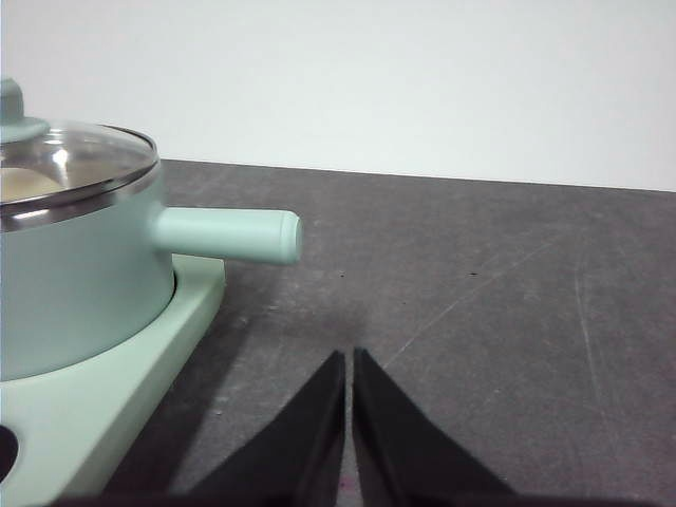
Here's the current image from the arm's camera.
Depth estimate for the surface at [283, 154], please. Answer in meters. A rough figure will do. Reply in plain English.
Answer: The depth is 0.73 metres.
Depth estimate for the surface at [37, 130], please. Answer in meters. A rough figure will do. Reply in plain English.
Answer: The depth is 0.25 metres.
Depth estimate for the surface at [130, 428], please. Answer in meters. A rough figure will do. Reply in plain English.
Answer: The depth is 0.23 metres.
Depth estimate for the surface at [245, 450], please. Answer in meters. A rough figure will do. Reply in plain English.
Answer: The depth is 0.08 metres.
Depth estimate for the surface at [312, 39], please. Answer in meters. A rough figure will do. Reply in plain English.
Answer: The depth is 0.66 metres.
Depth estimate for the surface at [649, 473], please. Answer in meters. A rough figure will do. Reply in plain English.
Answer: The depth is 0.27 metres.
